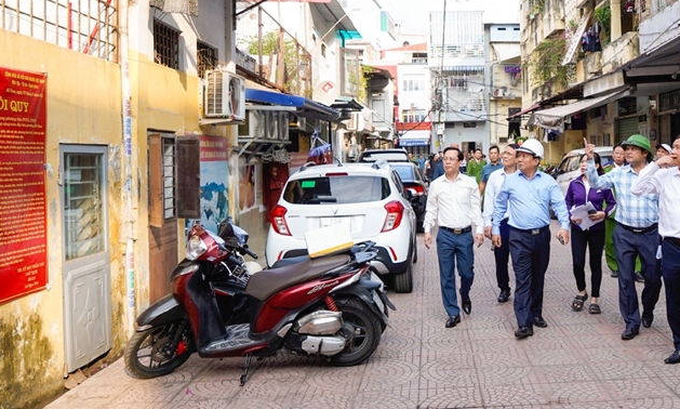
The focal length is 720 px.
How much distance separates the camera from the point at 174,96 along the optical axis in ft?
28.6

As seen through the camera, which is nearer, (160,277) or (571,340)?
(571,340)

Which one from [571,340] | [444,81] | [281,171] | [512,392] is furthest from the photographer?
[444,81]

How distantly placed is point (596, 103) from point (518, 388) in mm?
14272

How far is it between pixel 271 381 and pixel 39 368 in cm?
179

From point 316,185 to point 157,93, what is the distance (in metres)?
2.15

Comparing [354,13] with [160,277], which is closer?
[160,277]

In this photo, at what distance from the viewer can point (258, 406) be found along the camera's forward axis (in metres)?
5.32

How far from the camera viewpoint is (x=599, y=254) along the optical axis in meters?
7.60

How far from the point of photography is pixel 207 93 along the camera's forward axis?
9562mm

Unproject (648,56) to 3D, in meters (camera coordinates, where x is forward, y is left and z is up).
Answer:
(11.50, -5.03, 2.41)

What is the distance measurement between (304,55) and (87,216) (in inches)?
568

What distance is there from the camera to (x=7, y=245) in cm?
523

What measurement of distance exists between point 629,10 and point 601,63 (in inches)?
95.9

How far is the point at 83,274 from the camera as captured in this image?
642 centimetres

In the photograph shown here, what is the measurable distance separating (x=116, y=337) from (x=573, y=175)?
1096cm

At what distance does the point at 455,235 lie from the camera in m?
7.22

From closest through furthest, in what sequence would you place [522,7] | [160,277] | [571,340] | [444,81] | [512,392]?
[512,392]
[571,340]
[160,277]
[522,7]
[444,81]

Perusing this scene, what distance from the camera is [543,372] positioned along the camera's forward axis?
18.6 feet

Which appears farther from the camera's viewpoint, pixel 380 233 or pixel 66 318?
pixel 380 233

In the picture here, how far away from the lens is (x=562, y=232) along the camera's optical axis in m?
6.63

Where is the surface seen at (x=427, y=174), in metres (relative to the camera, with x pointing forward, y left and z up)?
(24.78, -3.04, 1.03)

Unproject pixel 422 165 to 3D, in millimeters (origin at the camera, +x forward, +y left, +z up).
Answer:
(43564, -5013, 2406)
